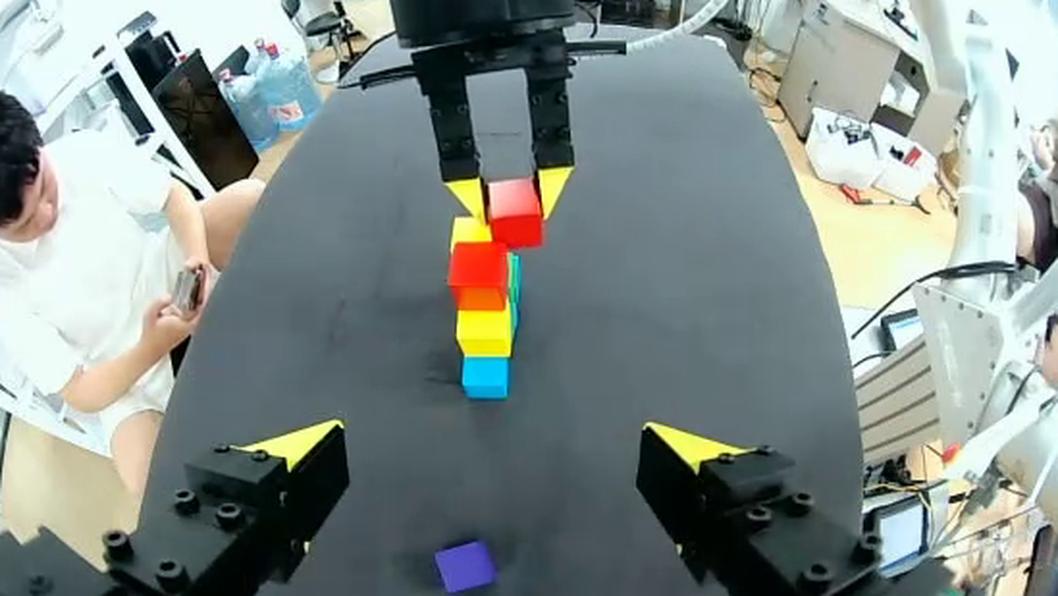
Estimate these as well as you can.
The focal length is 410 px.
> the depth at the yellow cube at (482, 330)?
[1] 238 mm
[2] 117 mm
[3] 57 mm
1
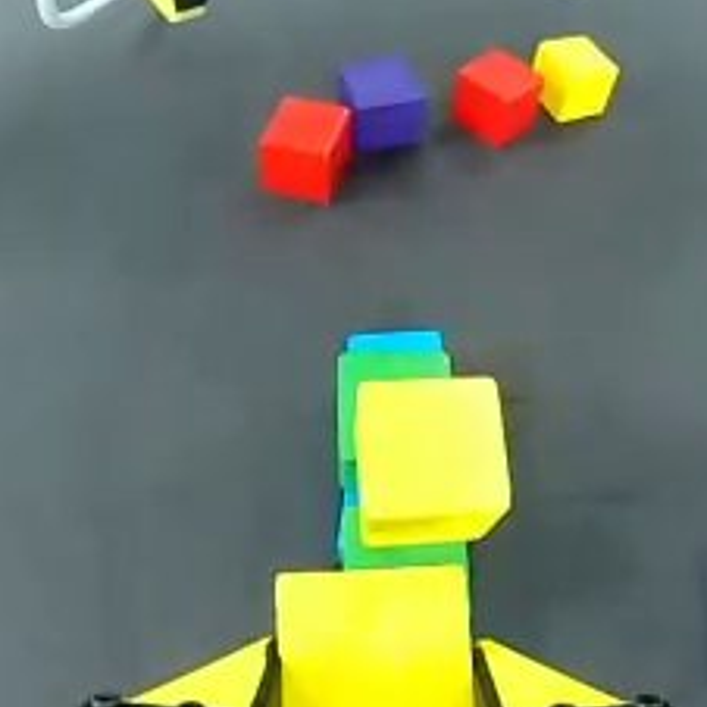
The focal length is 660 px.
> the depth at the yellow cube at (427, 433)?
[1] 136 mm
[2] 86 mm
1
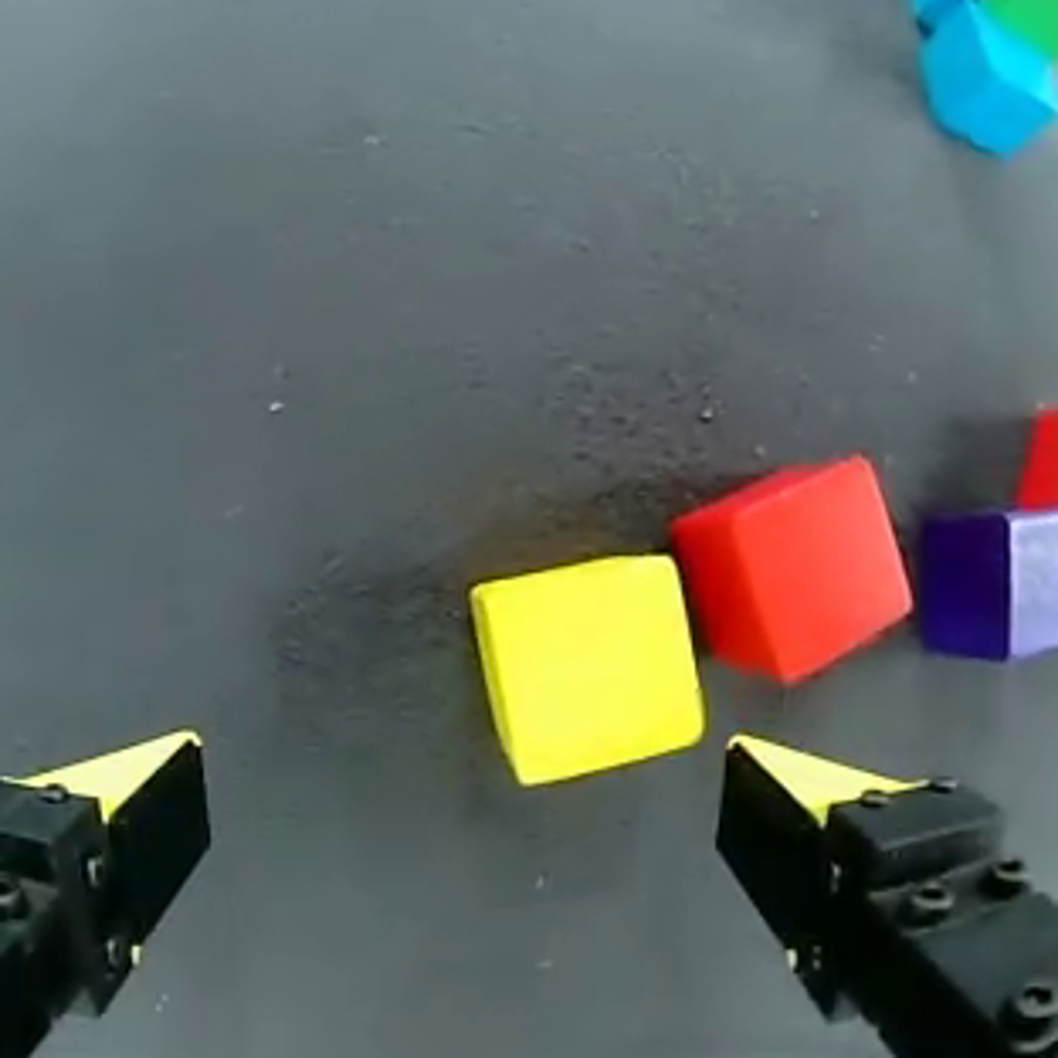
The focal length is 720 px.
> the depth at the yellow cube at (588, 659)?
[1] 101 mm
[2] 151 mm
1
